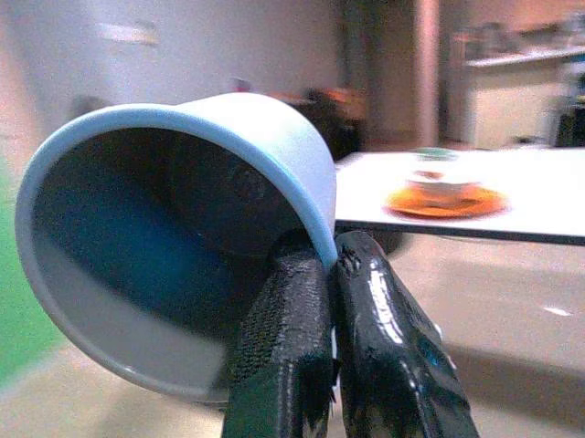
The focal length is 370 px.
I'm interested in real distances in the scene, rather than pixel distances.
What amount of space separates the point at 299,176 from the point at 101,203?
0.063 metres

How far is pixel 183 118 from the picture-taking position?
77 mm

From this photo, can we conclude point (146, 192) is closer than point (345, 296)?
No

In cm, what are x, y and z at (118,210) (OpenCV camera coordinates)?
(-5.6, -0.3, 11.6)

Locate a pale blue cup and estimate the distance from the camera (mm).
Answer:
(183, 237), 150 mm

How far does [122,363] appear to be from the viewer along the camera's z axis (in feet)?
0.323

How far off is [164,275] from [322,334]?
0.288 feet

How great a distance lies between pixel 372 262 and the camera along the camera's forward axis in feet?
0.248

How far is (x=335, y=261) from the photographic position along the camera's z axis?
0.081 m

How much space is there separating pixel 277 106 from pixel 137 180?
2.13 inches

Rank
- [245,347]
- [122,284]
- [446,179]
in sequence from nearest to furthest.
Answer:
[245,347]
[122,284]
[446,179]

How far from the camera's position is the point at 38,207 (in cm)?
8.5

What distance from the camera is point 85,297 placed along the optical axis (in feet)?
0.332

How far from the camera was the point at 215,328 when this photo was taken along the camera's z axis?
12.5 centimetres

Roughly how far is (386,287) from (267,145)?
1.54 inches

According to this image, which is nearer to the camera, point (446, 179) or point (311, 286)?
point (311, 286)

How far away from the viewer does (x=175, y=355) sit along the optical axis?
0.358 feet

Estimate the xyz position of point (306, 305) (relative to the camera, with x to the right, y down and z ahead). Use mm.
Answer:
(2, 15, 65)
